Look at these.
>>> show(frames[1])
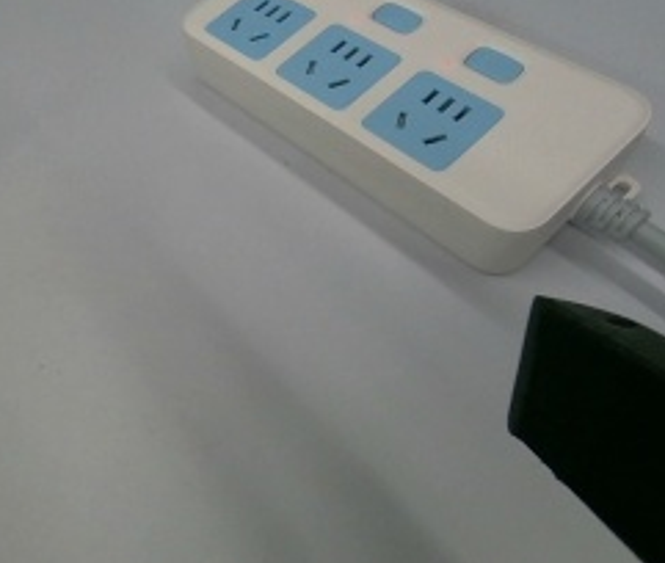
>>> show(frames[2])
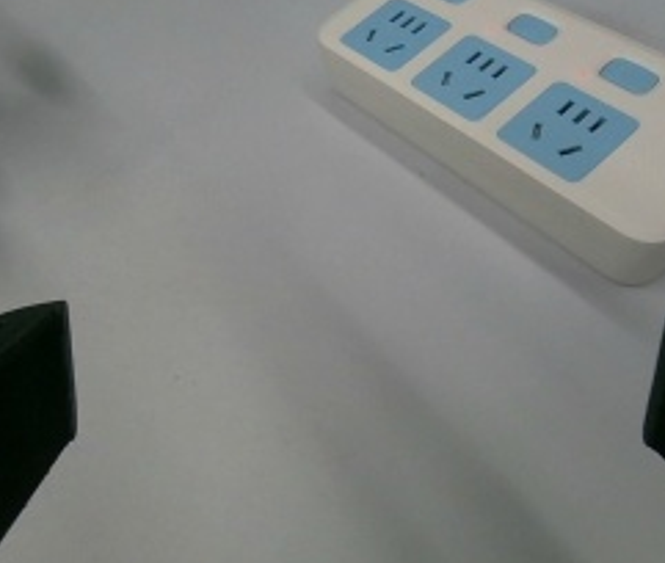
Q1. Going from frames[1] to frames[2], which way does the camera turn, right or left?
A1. left

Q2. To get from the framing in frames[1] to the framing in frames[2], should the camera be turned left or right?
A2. left

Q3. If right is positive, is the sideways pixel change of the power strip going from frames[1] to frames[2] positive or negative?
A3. positive

